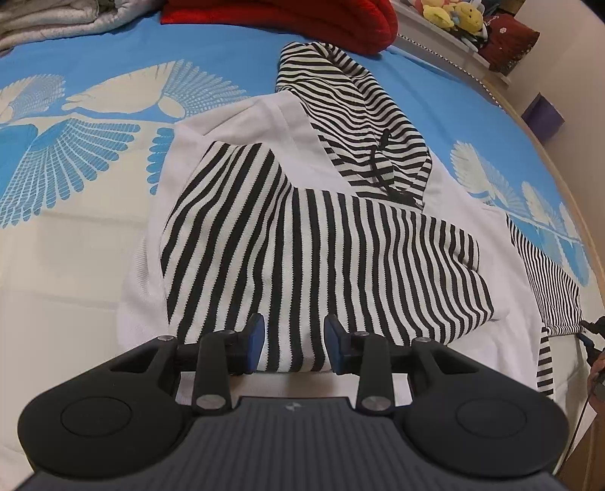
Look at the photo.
The z-distance from the camera to the striped hood @ (340, 114) is 350 mm.
The picture puts the red blanket @ (302, 18) at a depth of 483 mm.
In the comparison between the spot at pixel (399, 242) and the bed @ (56, 246), the closer to the camera is the bed @ (56, 246).
In camera coordinates, the striped sleeve @ (302, 263) has a depth of 233 mm.
Depth-wise, of the spot at pixel (231, 54) and the spot at pixel (154, 97), the nearer is the spot at pixel (154, 97).
The distance from the camera to the spot at pixel (312, 330) is 207 mm.
The distance between the lens and the spot at pixel (219, 17) is 445 mm.
A string stretched from the spot at pixel (154, 97) to the striped hood @ (340, 114) would measure 253 mm.
